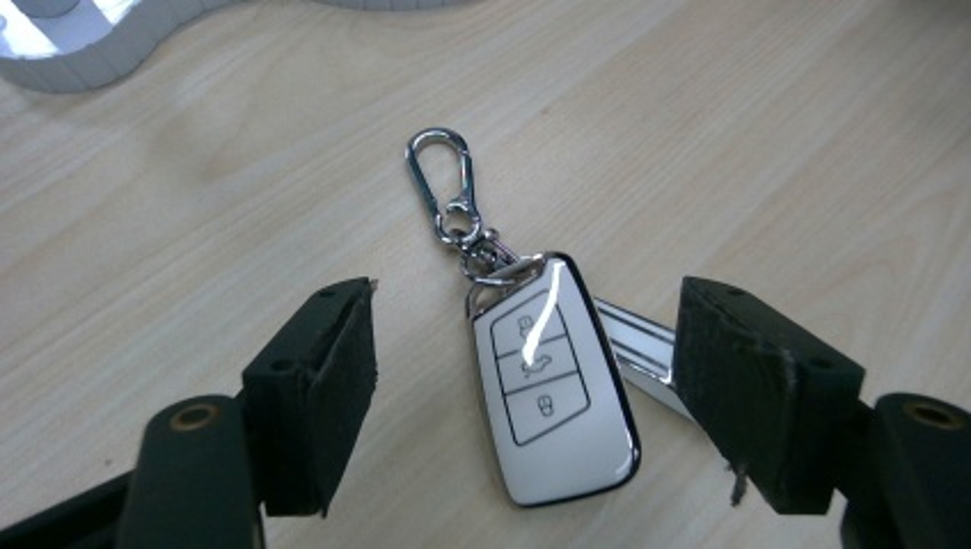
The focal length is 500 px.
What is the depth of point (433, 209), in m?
0.16
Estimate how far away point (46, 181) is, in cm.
15.8
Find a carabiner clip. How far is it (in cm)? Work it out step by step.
Location: (433, 136)
Opposite edges: (423, 198), (472, 180)
Size in pixels = √((472 - 423)² + (198 - 180)²) = 52 px
Real size ≈ 1.8 cm
Distance from the camera = focal length · real size / size in pixels = 500 · 1.8 / 52 = 17.3 cm
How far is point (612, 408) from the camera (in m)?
0.13
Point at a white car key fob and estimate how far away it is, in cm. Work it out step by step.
Location: (562, 424)
Opposite edges: (519, 286), (581, 494)
Size in pixels = √((581 - 519)² + (494 - 286)²) = 217 px
Real size ≈ 5.7 cm
Distance from the camera = focal length · real size / size in pixels = 500 · 5.7 / 217 = 13.1 cm
